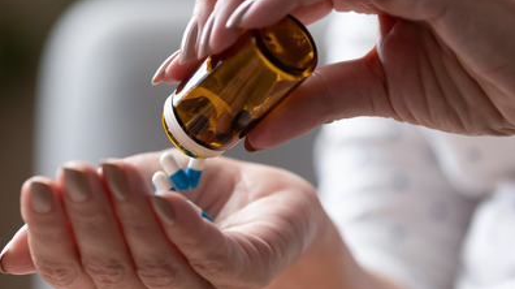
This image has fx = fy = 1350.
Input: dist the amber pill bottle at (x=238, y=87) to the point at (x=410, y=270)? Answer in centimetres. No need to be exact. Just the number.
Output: 27
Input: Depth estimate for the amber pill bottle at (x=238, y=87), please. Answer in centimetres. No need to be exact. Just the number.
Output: 49
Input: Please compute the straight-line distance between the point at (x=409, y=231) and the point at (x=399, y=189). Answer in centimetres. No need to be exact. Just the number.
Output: 2
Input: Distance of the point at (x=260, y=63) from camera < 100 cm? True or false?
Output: true
